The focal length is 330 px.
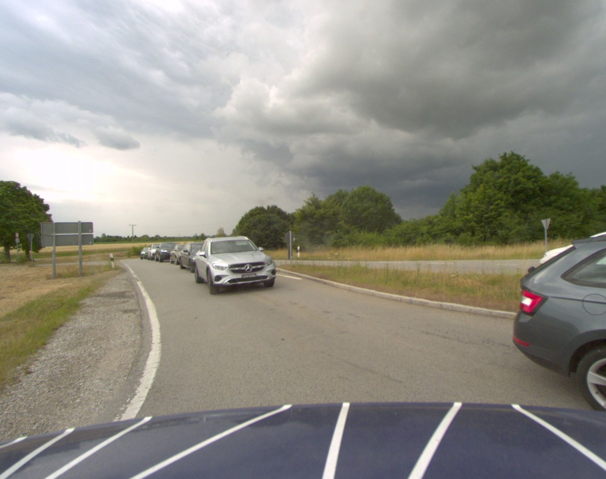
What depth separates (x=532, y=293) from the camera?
2807 millimetres

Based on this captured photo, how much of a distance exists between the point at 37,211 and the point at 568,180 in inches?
2139

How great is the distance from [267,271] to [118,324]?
368 centimetres

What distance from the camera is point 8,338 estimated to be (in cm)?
705

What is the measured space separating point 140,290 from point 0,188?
3487 centimetres

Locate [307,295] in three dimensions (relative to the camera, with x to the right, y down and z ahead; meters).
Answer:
(0.19, 1.57, 9.30)

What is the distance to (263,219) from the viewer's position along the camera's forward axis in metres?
52.1

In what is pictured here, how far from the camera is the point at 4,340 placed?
7009mm

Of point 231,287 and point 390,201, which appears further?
point 390,201

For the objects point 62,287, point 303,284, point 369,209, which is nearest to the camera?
point 303,284

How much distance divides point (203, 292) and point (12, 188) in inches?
1467

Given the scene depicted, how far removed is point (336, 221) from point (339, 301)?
96.8 ft

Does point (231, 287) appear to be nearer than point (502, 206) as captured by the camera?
Yes

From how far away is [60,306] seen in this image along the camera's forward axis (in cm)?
1025

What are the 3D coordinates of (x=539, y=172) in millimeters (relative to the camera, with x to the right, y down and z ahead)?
(23359, -6544, 29636)

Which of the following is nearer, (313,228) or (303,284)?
(303,284)

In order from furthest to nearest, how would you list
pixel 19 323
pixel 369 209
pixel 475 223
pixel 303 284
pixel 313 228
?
pixel 369 209, pixel 313 228, pixel 475 223, pixel 303 284, pixel 19 323

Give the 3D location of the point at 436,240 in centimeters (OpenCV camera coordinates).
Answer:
(1287, 6, 3018)

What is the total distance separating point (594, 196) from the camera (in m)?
32.0

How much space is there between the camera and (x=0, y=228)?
35.9 metres

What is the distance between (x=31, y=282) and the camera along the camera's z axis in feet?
60.7

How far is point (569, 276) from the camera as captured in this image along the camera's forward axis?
2.55 m

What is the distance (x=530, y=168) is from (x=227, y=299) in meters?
33.1
